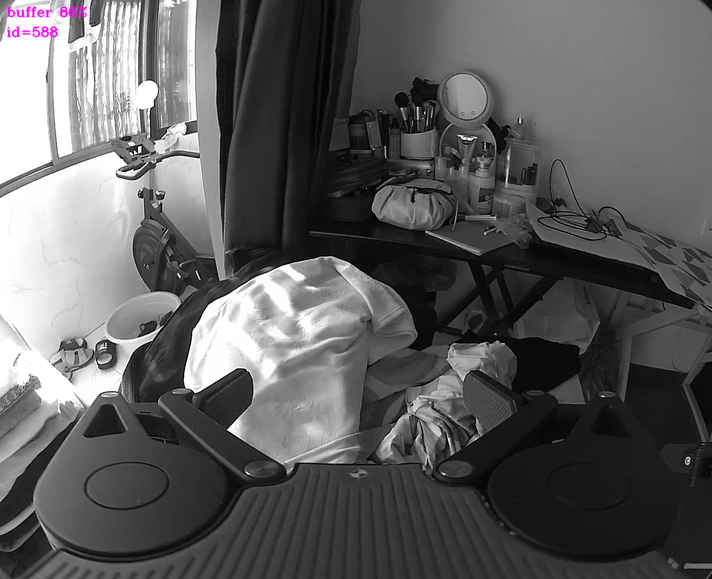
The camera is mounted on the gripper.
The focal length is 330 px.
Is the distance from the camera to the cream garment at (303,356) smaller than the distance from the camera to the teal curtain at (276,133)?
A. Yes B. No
A
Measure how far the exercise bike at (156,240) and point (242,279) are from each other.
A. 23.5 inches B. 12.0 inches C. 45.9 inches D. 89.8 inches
C
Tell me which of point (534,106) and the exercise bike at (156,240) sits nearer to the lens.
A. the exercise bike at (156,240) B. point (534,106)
B
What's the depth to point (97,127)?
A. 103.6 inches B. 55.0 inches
B
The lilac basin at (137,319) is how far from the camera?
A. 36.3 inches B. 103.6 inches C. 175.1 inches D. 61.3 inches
D
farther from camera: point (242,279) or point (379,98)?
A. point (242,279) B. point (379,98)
B
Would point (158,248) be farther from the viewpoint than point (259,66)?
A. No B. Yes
B
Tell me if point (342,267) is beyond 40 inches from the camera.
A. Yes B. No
B
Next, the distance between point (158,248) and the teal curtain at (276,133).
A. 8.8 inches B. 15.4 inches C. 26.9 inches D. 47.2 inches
D
